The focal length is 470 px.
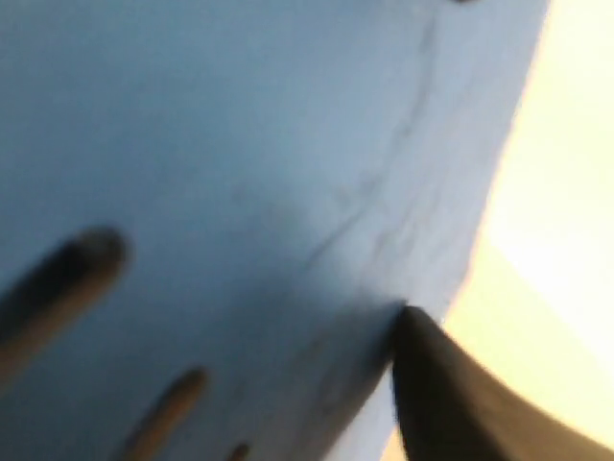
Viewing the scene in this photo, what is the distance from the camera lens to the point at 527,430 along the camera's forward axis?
0.067 meters

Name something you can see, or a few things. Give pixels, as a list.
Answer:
- binder (241, 174)

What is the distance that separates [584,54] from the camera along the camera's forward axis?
44.6cm

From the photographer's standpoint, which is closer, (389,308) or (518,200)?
(389,308)

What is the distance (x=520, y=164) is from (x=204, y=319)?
0.545m

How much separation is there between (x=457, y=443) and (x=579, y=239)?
583mm

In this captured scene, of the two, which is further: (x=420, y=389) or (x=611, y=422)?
(x=611, y=422)

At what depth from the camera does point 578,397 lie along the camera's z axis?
0.545 meters

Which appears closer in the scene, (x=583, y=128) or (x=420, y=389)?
(x=420, y=389)

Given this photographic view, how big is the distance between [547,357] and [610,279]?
0.142 m

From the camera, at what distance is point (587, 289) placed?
0.613m

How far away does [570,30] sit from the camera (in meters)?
0.438

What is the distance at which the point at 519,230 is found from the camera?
0.593m

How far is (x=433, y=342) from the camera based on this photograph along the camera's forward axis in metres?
0.095

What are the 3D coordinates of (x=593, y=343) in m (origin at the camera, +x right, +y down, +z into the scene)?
(0.397, 0.184, 0.659)

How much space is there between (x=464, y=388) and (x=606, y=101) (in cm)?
49.0

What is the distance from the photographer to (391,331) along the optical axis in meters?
0.114

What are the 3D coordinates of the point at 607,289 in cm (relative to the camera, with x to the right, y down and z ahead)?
(38.2, 10.1, 60.3)
